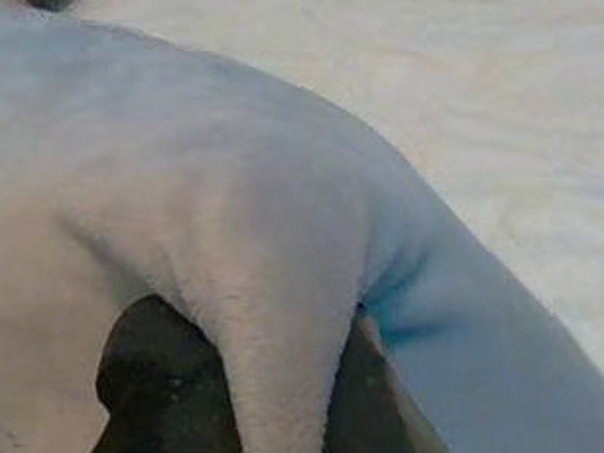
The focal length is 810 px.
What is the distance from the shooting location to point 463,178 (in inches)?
20.90

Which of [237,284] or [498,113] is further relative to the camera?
[498,113]

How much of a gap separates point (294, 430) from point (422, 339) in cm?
6.7

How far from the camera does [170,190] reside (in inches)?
3.38

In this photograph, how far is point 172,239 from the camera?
0.080m

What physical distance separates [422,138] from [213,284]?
1.694 ft

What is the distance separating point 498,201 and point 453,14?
0.270m

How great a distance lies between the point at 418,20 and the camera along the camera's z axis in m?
0.730

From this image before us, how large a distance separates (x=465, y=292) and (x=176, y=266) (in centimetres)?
6.8

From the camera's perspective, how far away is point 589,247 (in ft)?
1.496

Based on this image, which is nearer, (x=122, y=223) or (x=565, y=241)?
(x=122, y=223)

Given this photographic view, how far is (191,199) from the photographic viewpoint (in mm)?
83

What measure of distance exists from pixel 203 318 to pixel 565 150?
0.491 m

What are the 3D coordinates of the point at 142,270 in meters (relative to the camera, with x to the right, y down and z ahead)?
(-0.017, 0.005, 0.084)

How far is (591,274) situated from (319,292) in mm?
392

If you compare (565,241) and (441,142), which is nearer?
(565,241)

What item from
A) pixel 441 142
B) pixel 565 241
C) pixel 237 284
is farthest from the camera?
pixel 441 142

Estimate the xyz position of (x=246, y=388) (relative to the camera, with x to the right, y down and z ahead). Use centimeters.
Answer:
(-0.5, 1.3, 6.6)

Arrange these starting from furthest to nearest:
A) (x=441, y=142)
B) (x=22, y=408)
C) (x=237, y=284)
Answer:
(x=441, y=142) > (x=22, y=408) > (x=237, y=284)

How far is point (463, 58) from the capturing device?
2.149ft

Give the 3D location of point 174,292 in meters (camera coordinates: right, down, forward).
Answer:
(-0.012, 0.006, 0.077)

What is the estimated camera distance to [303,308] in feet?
0.238

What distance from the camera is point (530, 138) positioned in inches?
21.63
